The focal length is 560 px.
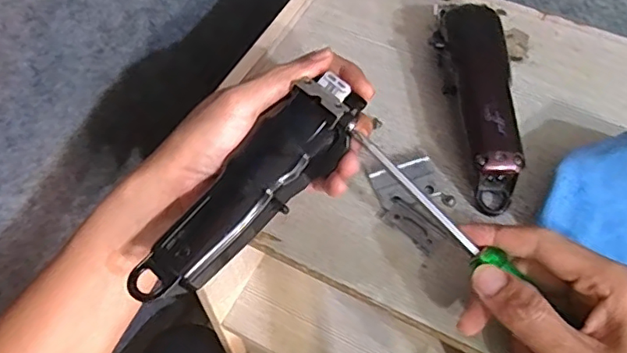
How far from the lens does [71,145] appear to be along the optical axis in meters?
0.512

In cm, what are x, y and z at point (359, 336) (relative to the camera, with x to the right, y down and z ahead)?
(4.9, 17.2, 60.8)

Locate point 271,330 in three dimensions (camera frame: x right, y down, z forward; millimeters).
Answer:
(-46, 169, 616)

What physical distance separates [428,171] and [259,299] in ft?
1.026

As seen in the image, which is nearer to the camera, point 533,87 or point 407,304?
point 407,304

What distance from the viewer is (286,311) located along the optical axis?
0.630m

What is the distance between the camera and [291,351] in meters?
0.603

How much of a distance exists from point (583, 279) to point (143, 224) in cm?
25.3

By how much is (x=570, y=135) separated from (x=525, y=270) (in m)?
0.145

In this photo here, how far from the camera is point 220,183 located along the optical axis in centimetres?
34.0

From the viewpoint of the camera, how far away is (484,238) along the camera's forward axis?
315 mm

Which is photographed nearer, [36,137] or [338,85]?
[338,85]

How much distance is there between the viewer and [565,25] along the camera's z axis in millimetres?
473

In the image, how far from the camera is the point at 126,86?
21.58 inches

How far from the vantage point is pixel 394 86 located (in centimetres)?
44.5

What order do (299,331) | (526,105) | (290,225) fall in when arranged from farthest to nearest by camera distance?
1. (299,331)
2. (526,105)
3. (290,225)

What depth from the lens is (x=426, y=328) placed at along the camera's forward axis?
343mm

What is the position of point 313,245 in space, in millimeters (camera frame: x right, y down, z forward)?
(0, 46, 375)

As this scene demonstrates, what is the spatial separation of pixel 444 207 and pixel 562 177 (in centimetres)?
7.7

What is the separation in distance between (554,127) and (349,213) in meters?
0.170

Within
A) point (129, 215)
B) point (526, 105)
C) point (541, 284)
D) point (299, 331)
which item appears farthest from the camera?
point (299, 331)

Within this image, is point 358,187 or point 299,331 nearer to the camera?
point 358,187
